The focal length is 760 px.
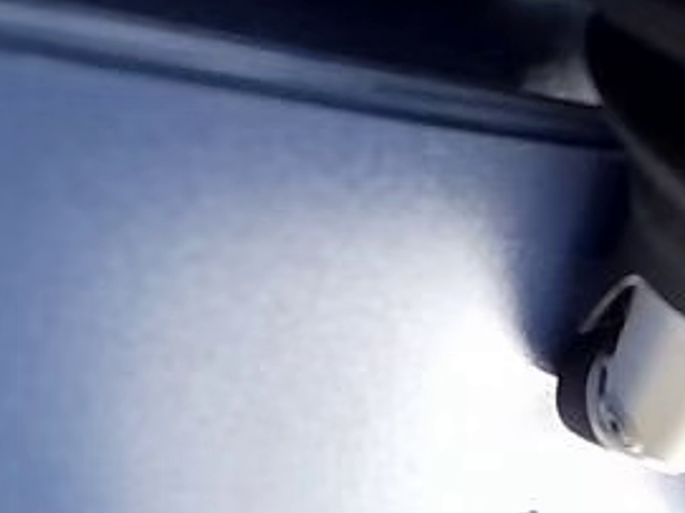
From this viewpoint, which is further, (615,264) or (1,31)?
(615,264)

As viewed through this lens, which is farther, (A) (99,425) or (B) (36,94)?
(A) (99,425)

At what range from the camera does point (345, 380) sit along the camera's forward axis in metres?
0.09

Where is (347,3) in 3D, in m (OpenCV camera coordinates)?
(0.001, -0.024, 0.074)

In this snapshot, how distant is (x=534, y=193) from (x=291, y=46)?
31 mm

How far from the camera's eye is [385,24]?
0.07m

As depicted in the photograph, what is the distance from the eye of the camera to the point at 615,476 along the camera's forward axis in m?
0.12

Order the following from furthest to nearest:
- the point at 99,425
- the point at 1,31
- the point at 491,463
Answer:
the point at 491,463, the point at 99,425, the point at 1,31

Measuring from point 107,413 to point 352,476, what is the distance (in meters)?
0.04

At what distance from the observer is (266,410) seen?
0.09m

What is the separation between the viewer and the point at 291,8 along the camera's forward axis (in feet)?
0.23

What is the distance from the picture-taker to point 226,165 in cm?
7.0

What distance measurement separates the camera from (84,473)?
0.09m

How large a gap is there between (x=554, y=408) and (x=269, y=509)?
0.136 feet

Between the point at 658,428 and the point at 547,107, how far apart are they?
0.132 ft

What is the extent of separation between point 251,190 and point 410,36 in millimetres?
21

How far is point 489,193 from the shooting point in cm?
7.9

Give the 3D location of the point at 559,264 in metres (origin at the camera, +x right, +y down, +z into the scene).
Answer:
(0.026, 0.001, 0.089)

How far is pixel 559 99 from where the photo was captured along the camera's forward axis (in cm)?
7.5

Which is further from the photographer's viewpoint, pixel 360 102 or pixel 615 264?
pixel 615 264

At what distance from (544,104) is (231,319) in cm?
3.9

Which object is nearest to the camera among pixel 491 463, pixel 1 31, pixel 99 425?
pixel 1 31

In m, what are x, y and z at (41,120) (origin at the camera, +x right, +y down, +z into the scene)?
(-0.023, -0.011, 0.064)
